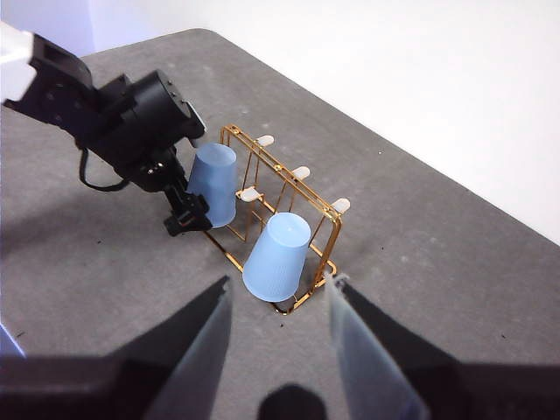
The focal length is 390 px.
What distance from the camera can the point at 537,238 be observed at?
782 mm

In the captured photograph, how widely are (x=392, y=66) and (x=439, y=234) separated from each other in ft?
1.190

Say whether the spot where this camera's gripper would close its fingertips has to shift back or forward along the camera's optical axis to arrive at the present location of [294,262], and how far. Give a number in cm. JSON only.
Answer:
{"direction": "forward", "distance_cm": 36.4}

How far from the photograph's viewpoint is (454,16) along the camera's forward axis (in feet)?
2.326

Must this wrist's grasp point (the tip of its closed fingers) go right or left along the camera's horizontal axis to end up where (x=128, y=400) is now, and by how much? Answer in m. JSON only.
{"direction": "left", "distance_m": 0.024}

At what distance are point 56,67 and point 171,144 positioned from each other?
0.133 metres

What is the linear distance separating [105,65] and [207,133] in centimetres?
31.1

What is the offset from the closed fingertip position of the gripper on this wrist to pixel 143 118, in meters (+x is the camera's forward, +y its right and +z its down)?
(0.288, -0.150, -0.124)

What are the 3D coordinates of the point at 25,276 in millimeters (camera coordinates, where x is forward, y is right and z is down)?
(533, -351, 91)

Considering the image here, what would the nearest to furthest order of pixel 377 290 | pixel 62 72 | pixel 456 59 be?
pixel 62 72 < pixel 377 290 < pixel 456 59

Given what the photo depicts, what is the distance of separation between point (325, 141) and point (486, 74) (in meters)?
0.326

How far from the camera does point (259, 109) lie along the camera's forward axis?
0.894 meters

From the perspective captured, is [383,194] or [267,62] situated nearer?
[383,194]

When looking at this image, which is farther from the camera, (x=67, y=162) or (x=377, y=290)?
(x=67, y=162)

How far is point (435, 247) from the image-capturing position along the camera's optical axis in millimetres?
713

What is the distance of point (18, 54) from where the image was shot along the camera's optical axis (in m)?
0.338

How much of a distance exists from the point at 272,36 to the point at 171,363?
102.4 centimetres

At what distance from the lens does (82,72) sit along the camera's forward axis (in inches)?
15.32

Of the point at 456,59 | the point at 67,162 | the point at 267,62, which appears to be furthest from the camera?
the point at 267,62

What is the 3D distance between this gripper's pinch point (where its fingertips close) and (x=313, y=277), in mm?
461

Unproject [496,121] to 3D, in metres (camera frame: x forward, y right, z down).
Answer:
(0.748, 0.395, -0.165)

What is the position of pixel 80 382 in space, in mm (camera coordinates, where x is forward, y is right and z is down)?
(53, -28, 23)

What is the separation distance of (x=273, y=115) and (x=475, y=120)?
0.417 metres

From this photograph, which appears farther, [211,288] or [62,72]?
[62,72]

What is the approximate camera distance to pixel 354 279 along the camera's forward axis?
0.634 m

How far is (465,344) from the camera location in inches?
23.33

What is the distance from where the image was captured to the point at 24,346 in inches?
18.65
